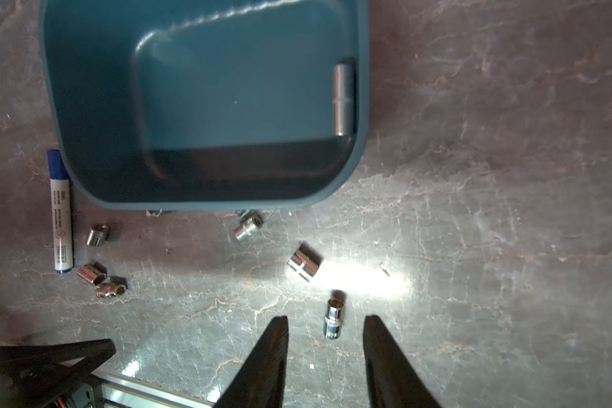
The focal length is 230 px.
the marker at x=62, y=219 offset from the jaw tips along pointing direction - 6.8 in
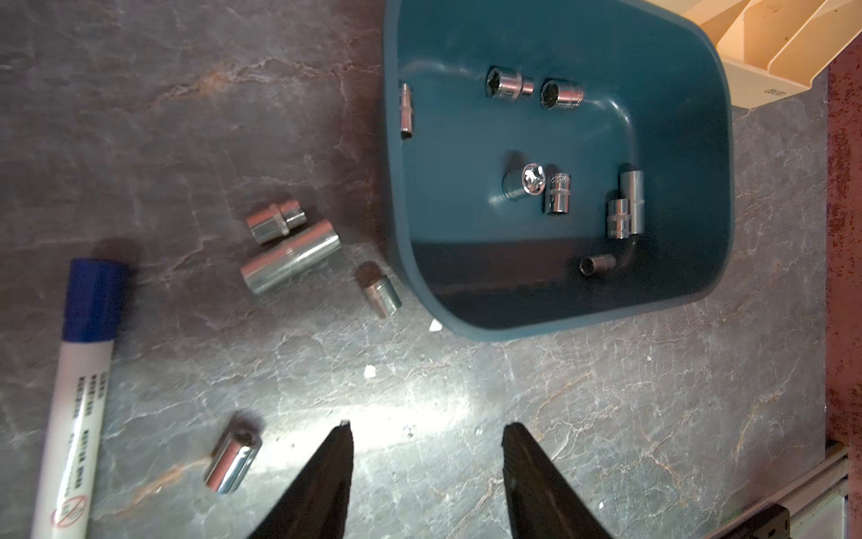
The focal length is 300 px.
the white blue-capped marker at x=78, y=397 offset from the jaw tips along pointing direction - 0.9 in
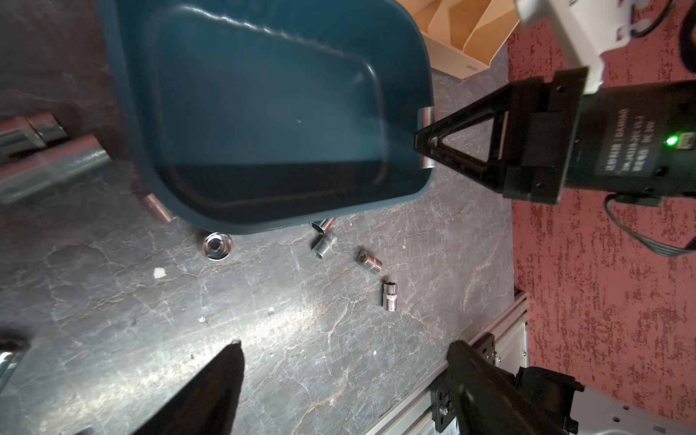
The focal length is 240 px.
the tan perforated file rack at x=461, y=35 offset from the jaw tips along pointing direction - 12.8 in
